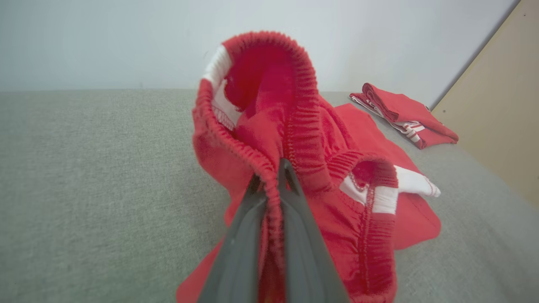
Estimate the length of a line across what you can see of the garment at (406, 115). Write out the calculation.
Actual size ≈ 18.9 cm
Edge pixels: (364, 84), (443, 142)
Apparent size = sqrt((443 - 364)^2 + (142 - 84)^2) = 98 px
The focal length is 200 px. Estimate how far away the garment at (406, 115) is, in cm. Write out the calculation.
Depth = focal length * actual size / apparent size = 200 * 18.9 / 98 = 38.6 cm
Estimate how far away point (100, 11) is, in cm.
30.7
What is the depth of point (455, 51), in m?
0.83
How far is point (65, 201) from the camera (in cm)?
12.1
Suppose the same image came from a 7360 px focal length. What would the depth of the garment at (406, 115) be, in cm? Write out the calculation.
Depth = focal length * actual size / apparent size = 7360 * 18.9 / 98 = 1419.4 cm
